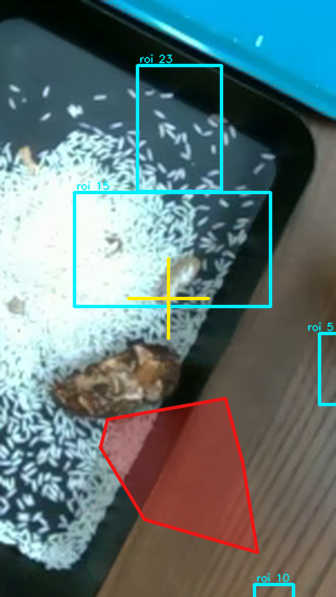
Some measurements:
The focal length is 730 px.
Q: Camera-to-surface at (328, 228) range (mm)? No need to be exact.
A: 384 mm
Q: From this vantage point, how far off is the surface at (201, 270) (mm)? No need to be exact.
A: 379 mm
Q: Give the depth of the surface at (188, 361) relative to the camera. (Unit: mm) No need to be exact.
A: 378 mm
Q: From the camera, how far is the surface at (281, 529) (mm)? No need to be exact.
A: 389 mm
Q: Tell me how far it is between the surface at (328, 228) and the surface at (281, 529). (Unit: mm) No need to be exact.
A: 161 mm
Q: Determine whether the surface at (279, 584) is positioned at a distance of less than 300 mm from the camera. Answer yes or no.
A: no
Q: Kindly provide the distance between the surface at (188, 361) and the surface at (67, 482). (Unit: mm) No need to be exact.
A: 89 mm
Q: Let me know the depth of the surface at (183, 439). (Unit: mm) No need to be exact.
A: 383 mm
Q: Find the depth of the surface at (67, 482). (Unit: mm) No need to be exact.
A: 379 mm
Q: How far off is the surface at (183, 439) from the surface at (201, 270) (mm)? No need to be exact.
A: 89 mm
